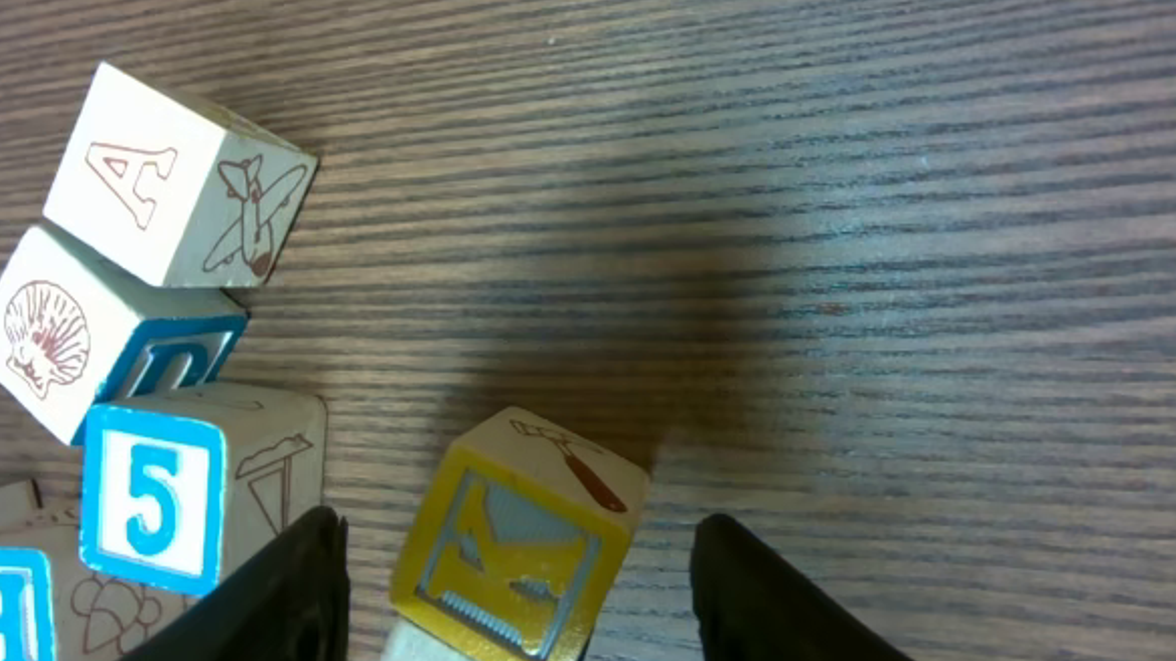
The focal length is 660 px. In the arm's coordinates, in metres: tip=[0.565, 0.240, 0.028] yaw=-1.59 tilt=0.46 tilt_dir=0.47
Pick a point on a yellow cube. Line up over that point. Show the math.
Yellow cube: at (526, 522)
Going straight down, the gripper lands at: (534, 545)
Gap right in the picture ≈ -0.001 m
Gap up in the picture ≈ 0.004 m
Picture right, in the arm's axes = (cos(yaw), sin(yaw)) = (cos(-1.59), sin(-1.59)) = (-0.019, -1.000)
Picture up, in the arm's axes = (-sin(yaw), cos(yaw)) = (1.000, -0.019)
Move = gap right · picture right + gap up · picture up = -0.001 · (-0.019, -1.000) + 0.004 · (1.000, -0.019) = (0.004, 0.001) m
Target = tip + move = (0.565, 0.240) + (0.004, 0.001) = (0.569, 0.241) m
Length of the move = √(0.004² + 0.001²) = 0.004 m
Lined up already (within 0.02 m)? 0.004 < 0.02, so yes
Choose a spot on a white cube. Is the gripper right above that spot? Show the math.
White cube: at (87, 337)
Going straight down, the gripper lands at: (534, 545)
Gap right in the picture ≈ -0.083 m
Gap up in the picture ≈ 0.028 m
Picture right, in the arm's axes = (cos(yaw), sin(yaw)) = (cos(-1.59), sin(-1.59)) = (-0.019, -1.000)
Picture up, in the arm's axes = (-sin(yaw), cos(yaw)) = (1.000, -0.019)
Move = gap right · picture right + gap up · picture up = -0.083 · (-0.019, -1.000) + 0.028 · (1.000, -0.019) = (0.030, 0.082) m
Target = tip + move = (0.565, 0.240) + (0.030, 0.082) = (0.595, 0.322) m
Length of the move = √(0.030² + 0.082²) = 0.087 m
Lined up (within 0.02 m)? 0.087 ≥ 0.02, so no
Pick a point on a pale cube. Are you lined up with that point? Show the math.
Pale cube: at (204, 452)
Going straight down, the gripper lands at: (534, 545)
Gap right in the picture ≈ -0.057 m
Gap up in the picture ≈ 0.010 m
Picture right, in the arm's axes = (cos(yaw), sin(yaw)) = (cos(-1.59), sin(-1.59)) = (-0.019, -1.000)
Picture up, in the arm's axes = (-sin(yaw), cos(yaw)) = (1.000, -0.019)
Move = gap right · picture right + gap up · picture up = -0.057 · (-0.019, -1.000) + 0.010 · (1.000, -0.019) = (0.011, 0.057) m
Target = tip + move = (0.565, 0.240) + (0.011, 0.057) = (0.576, 0.297) m
Length of the move = √(0.011² + 0.057²) = 0.058 m
Lined up (within 0.02 m)? 0.058 ≥ 0.02, so no
